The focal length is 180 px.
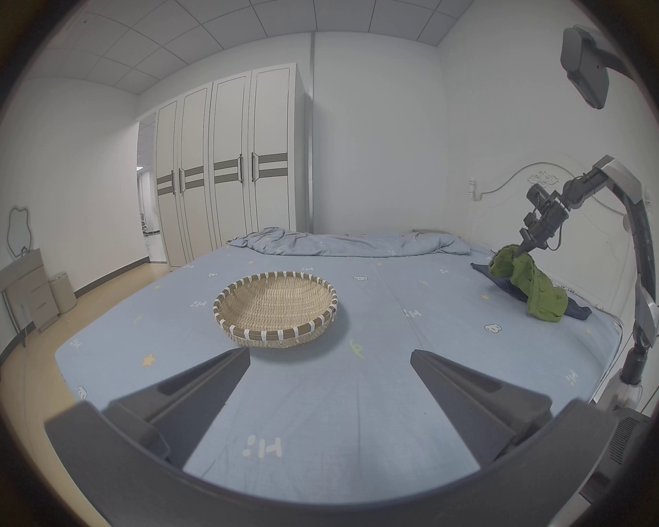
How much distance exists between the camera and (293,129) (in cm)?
117.3

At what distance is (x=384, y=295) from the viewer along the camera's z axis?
1.746 feet

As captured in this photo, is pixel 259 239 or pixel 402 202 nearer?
pixel 259 239

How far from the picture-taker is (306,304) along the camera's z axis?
0.47m

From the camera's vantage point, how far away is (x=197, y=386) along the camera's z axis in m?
0.05

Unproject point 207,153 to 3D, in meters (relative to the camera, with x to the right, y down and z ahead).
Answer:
(-1.103, -0.977, 1.207)

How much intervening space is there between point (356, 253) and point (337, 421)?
79.3 cm

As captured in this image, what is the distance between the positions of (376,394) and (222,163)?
1784mm

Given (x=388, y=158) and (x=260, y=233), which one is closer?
(x=260, y=233)

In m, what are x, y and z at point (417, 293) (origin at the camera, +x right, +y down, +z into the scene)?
(0.278, 0.099, 0.543)

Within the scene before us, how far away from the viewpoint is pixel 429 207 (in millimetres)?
1840

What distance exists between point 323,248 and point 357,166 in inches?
49.77

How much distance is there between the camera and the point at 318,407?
0.22 m

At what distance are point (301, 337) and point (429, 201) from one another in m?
2.10

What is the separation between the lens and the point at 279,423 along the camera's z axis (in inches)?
7.41

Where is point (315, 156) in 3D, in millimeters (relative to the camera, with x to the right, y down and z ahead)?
(-182, -1126, 1700)

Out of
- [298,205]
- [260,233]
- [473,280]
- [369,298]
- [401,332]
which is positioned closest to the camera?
[401,332]

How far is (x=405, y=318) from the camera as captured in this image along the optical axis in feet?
1.38

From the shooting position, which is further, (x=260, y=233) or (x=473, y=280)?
(x=260, y=233)

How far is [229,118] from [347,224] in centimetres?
155.6

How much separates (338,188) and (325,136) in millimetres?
584

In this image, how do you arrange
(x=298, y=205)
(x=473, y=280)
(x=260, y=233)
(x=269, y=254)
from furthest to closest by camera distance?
(x=298, y=205), (x=260, y=233), (x=269, y=254), (x=473, y=280)

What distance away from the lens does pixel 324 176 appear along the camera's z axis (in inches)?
69.65
